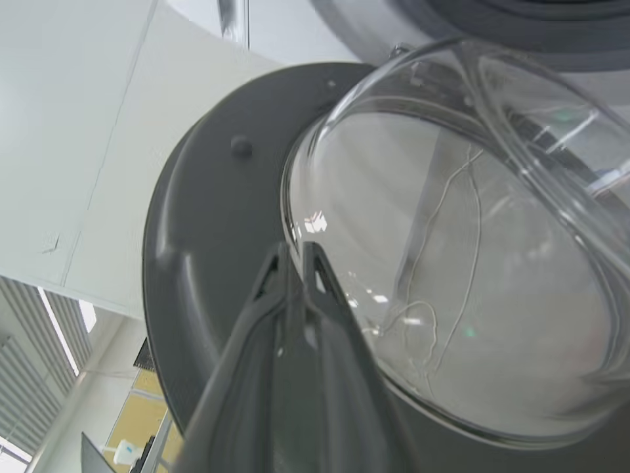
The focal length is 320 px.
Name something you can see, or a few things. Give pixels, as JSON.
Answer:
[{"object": "glass bowl", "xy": [465, 263]}]

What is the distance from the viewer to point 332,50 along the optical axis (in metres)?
0.422

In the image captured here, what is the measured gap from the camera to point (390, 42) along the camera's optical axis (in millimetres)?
404

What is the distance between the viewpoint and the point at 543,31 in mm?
358

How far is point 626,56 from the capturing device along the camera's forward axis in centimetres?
32.4

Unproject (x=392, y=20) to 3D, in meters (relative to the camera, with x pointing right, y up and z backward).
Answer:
(0.088, 0.247, -0.373)

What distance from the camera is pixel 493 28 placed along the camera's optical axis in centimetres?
36.5

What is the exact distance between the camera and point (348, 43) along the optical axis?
412mm

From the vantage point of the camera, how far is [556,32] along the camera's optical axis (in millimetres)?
354

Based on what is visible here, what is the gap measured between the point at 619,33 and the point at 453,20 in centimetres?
15.9

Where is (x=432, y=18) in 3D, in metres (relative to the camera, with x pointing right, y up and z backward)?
(0.127, 0.237, -0.355)

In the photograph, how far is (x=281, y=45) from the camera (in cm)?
43.7
